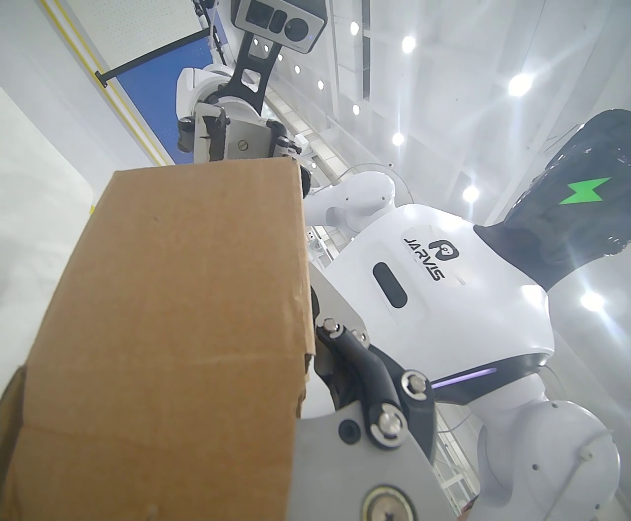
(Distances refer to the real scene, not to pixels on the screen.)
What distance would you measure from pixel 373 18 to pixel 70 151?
5.280 m

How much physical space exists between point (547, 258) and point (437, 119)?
5.026m

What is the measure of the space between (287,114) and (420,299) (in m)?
7.965

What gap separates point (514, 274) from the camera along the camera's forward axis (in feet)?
0.933

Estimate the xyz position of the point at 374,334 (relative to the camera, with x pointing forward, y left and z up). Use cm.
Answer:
(30.2, -9.4, -9.0)

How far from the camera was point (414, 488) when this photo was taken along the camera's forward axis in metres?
0.048

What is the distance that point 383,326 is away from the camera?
29.9 centimetres

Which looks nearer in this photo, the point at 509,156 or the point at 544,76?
the point at 544,76

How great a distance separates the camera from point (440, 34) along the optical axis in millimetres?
3338

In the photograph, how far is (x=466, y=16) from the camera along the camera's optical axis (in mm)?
2937

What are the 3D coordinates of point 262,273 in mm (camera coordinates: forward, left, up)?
(67, 11, -2)

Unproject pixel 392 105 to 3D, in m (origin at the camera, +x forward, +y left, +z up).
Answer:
(4.588, -1.820, 3.185)

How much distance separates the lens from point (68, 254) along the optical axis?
37.8cm

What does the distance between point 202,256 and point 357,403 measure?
2.37 inches

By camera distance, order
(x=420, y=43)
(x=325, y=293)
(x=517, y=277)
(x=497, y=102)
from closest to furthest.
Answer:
1. (x=325, y=293)
2. (x=517, y=277)
3. (x=497, y=102)
4. (x=420, y=43)

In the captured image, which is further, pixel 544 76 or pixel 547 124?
pixel 547 124

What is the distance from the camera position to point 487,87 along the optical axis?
10.662ft

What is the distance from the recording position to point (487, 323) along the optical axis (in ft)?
0.819

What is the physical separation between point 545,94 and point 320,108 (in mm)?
4840

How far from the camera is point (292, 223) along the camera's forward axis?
77 millimetres

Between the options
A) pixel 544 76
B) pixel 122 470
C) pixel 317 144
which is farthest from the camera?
pixel 317 144

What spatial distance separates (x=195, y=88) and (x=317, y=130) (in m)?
7.333

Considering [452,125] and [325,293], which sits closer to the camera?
[325,293]
